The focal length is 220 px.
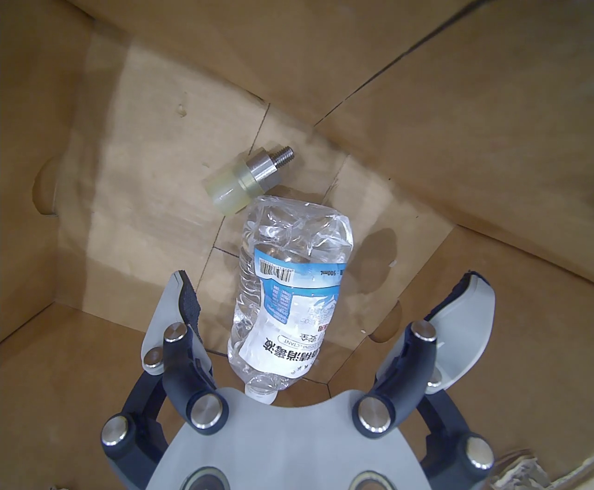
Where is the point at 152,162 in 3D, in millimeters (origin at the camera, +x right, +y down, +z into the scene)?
(-97, -58, 153)

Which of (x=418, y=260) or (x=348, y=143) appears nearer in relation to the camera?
(x=348, y=143)

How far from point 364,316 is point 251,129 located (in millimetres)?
190

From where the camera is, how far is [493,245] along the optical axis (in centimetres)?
15.5

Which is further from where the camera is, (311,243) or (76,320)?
(76,320)

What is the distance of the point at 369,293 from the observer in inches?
8.30

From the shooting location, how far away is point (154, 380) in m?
0.077

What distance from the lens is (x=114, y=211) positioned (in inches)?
6.51

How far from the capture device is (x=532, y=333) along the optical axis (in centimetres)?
11.6

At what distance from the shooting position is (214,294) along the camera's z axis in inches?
7.98

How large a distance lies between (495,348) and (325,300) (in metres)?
0.106

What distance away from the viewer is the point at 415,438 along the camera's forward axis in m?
0.150

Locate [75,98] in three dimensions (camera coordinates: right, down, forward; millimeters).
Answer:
(-135, -92, 128)

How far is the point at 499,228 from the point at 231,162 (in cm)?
17.0

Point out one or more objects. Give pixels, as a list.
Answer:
- crumpled clear bottle (287,296)

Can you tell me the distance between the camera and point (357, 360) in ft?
0.759

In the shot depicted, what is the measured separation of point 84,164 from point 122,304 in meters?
0.120
